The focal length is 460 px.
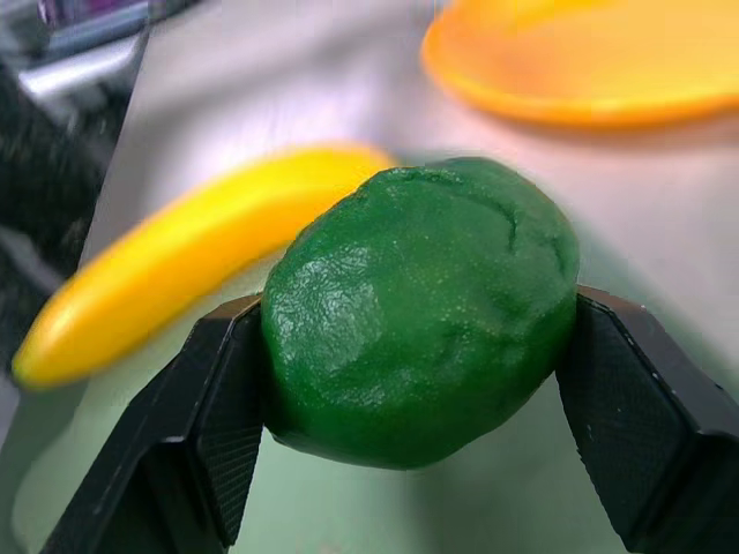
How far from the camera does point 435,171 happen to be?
84mm

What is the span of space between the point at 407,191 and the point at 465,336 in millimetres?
28

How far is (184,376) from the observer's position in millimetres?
67

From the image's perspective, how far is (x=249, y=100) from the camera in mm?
301

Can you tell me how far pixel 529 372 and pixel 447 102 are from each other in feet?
0.61

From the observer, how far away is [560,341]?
0.08 m

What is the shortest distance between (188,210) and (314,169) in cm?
4.8

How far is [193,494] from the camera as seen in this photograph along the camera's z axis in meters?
0.06

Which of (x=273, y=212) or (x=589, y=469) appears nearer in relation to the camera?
(x=589, y=469)

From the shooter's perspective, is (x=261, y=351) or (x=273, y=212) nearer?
(x=261, y=351)

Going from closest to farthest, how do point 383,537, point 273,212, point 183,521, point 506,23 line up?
1. point 183,521
2. point 383,537
3. point 273,212
4. point 506,23

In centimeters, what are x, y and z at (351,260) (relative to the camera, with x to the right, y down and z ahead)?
(-0.2, -0.3, 7.3)

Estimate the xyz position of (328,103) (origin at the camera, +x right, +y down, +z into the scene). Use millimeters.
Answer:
(-20, -101, 264)

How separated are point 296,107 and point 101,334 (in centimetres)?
17.6

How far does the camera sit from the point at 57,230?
64.6cm

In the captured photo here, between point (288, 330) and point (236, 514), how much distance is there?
1.16 inches

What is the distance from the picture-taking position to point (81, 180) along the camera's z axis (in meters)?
0.65

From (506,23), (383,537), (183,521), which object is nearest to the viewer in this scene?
(183,521)

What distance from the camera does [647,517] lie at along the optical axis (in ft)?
0.21

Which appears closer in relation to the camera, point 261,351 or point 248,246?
point 261,351

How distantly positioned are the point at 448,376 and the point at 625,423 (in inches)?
1.12

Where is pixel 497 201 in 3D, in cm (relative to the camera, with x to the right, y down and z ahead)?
(2.3, -1.3, 7.9)

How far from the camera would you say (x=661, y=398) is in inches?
2.39
